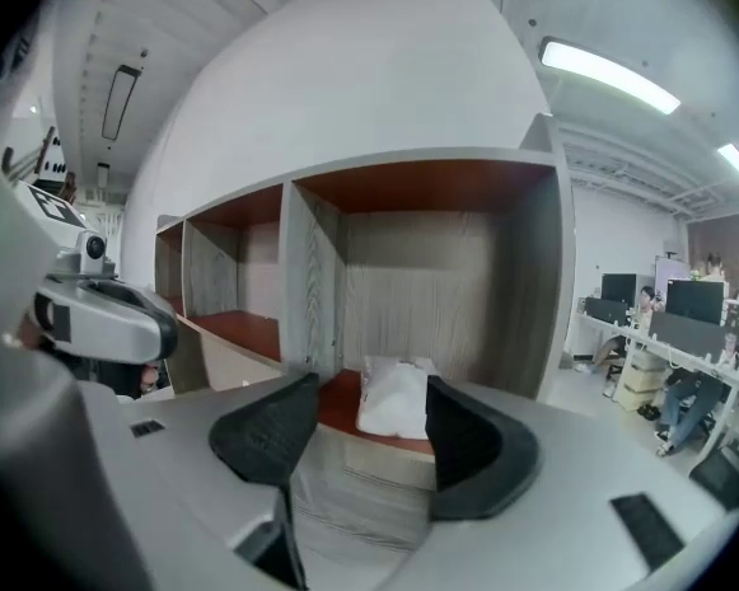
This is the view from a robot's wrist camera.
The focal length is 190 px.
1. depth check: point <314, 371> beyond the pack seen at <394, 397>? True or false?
True
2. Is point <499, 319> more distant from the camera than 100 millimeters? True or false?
True
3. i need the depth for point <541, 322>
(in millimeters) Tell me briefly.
Relative to the camera, point <541, 322> sits at a depth of 133 millimeters.
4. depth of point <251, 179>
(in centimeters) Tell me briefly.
Point <251, 179> has a depth from the camera of 37.0 centimeters.
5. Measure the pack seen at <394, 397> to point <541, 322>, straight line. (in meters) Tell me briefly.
The distance separating the pack seen at <394, 397> and point <541, 322> is roughly 0.155 meters.
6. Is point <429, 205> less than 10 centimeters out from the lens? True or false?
False
